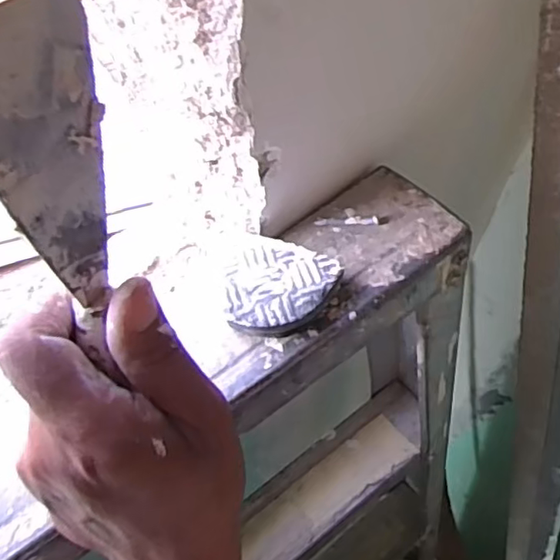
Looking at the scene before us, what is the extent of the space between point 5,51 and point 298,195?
211 millimetres

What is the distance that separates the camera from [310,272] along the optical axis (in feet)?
1.04

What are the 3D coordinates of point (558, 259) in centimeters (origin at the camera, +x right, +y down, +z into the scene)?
(22.3, -1.7, 48.4)

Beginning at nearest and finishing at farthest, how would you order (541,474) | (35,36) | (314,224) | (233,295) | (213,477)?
(35,36)
(213,477)
(233,295)
(314,224)
(541,474)

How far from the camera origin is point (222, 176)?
1.093ft

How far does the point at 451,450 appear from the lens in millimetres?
1217

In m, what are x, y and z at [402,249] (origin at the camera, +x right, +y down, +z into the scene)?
(0.069, -0.017, 0.338)

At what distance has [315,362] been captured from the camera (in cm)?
32.2

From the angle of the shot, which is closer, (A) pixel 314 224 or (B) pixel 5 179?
(B) pixel 5 179

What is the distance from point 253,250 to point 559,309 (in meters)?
0.33

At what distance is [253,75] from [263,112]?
0.03 meters

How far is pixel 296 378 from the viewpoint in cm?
31.8

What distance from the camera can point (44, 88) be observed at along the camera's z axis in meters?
0.16

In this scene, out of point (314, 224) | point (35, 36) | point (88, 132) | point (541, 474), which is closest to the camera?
point (35, 36)

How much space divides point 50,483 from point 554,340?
48.4cm

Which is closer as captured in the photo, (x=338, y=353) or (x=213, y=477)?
(x=213, y=477)

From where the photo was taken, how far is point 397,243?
34.1cm

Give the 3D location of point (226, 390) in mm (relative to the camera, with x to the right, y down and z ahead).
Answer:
(-27, 56, 302)

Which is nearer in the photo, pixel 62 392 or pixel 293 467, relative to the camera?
pixel 62 392

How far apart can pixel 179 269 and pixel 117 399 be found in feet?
0.80

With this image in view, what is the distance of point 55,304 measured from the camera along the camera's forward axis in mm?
214

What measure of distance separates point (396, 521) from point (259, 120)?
73.9 centimetres

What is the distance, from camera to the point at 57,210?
18.6 centimetres
